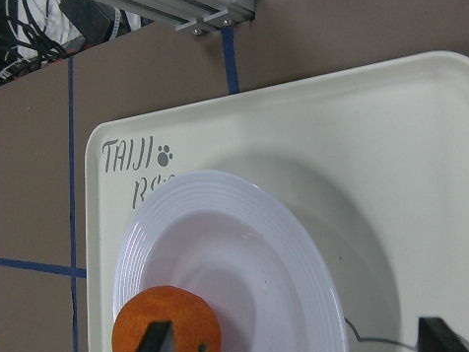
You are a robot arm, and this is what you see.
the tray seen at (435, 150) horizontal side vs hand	right
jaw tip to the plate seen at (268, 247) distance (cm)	15.8
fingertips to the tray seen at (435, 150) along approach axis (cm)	10.6
